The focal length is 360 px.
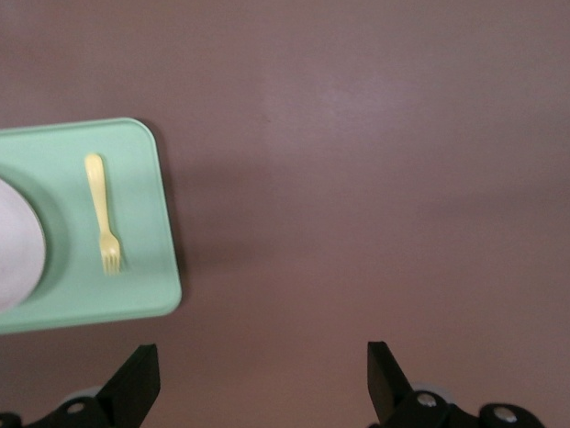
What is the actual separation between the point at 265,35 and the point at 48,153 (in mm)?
311

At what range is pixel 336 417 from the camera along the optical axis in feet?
1.796

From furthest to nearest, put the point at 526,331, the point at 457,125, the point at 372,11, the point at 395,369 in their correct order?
1. the point at 526,331
2. the point at 457,125
3. the point at 372,11
4. the point at 395,369

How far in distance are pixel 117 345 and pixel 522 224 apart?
0.603 metres

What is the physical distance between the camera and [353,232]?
0.488m

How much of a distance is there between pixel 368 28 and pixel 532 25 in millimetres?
208

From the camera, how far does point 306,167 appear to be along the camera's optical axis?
1.533ft

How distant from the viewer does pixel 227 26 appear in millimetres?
429

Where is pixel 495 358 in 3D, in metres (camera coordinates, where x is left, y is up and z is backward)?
(-0.323, -0.222, -0.537)

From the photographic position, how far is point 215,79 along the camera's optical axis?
0.441 m

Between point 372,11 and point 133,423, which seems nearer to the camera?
point 133,423

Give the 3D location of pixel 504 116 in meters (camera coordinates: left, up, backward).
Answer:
(-0.289, 0.129, -0.463)

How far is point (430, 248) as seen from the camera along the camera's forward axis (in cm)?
49.7

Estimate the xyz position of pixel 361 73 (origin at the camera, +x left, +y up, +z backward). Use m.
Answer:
(-0.096, 0.177, -0.446)

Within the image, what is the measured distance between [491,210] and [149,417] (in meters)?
0.587

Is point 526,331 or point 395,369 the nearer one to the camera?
point 395,369

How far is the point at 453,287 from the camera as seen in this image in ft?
1.674

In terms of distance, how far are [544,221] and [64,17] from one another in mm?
677

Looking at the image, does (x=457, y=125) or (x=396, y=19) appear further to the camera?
(x=457, y=125)

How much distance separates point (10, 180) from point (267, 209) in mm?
331

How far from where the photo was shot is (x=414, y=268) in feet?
1.647

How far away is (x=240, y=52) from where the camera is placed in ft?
1.430

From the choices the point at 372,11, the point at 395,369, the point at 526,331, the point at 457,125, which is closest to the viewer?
the point at 395,369
